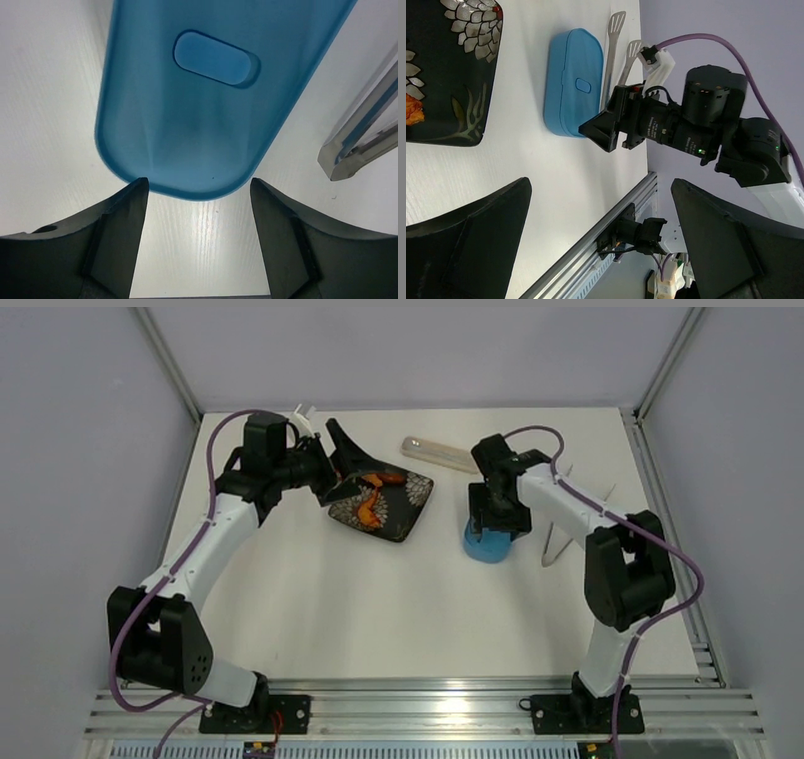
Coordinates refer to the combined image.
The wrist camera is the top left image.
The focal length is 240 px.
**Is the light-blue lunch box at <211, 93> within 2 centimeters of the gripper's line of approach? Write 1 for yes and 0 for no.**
0

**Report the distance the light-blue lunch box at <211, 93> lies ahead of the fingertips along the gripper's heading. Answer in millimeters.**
Approx. 29 millimeters.

